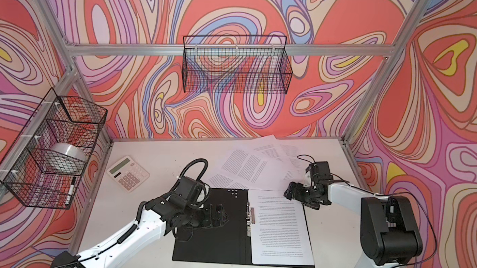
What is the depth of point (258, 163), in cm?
114.2
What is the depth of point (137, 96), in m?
1.09
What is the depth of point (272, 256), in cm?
86.9
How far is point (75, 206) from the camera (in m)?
0.99
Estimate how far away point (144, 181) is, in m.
1.07
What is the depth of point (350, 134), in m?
1.24
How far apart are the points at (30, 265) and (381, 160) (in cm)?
129.9
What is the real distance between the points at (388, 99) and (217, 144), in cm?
75.6
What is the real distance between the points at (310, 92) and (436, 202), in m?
0.60
